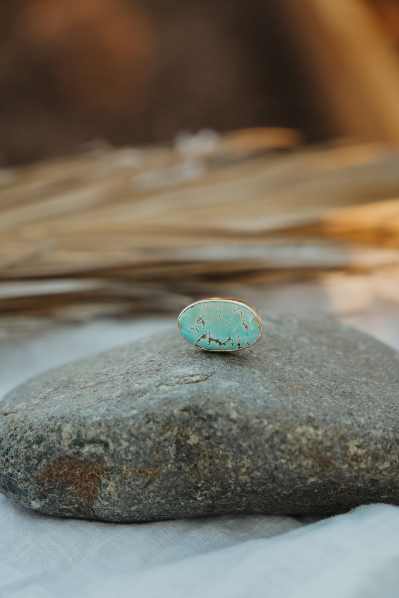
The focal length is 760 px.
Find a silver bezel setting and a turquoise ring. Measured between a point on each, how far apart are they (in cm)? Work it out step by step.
Silver bezel setting: at (224, 301), depth ≈ 19.5 cm
Turquoise ring: at (219, 324), depth ≈ 19.8 cm
Offset across the image ≈ 0.6 cm
Depth offset = 19.8 - 19.5 = 0.3 cm
Total distance = √(offset across the image² + depth offset²) = √(0.6² + 0.3²) = 0.7 cm
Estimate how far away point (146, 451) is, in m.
0.179
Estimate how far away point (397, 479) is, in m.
0.181
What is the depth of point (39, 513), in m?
0.193
